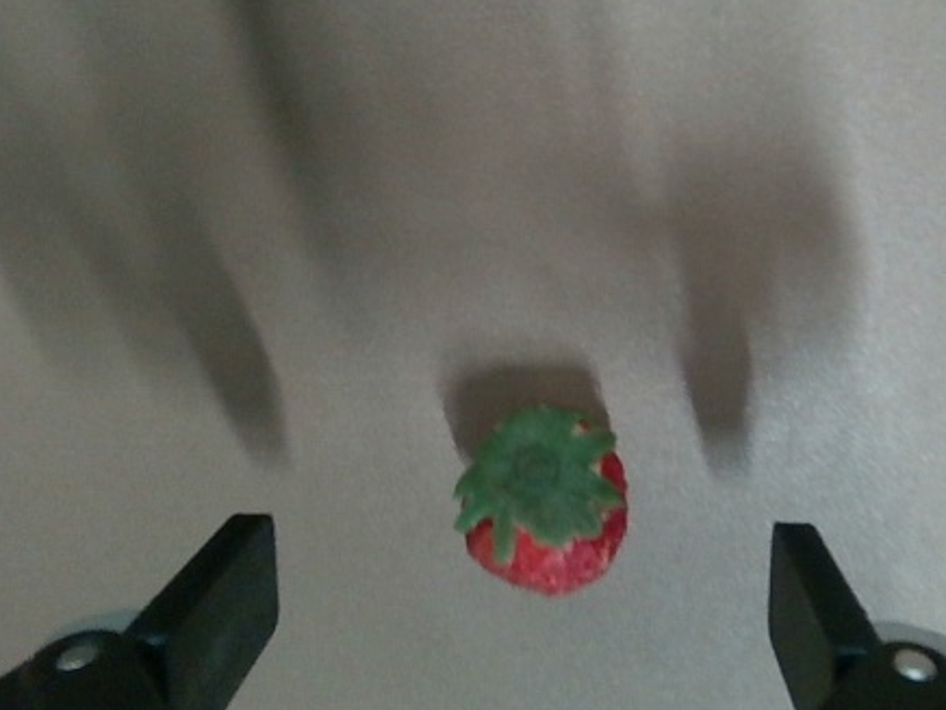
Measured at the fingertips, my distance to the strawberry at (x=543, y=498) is 2 cm.
